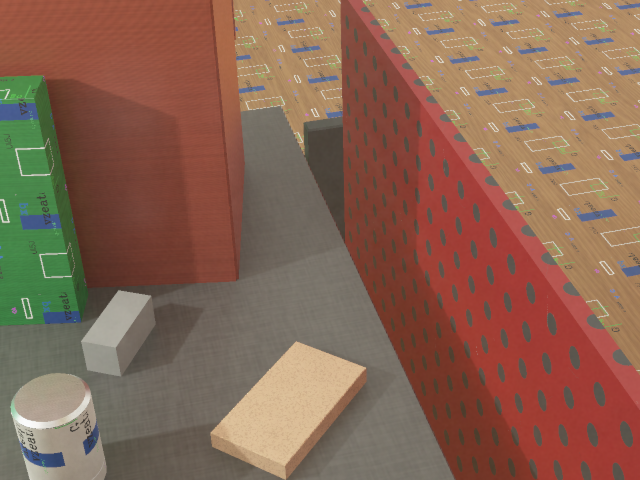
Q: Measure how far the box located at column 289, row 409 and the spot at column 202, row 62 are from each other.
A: 0.383 meters
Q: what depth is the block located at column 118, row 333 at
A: 1.153 meters
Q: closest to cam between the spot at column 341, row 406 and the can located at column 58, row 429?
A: The can located at column 58, row 429
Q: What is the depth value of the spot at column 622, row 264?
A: 2.693 meters
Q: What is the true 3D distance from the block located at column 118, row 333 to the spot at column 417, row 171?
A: 0.446 meters
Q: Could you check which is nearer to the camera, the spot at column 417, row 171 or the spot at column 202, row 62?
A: The spot at column 202, row 62
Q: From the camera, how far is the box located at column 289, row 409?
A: 1.077 meters
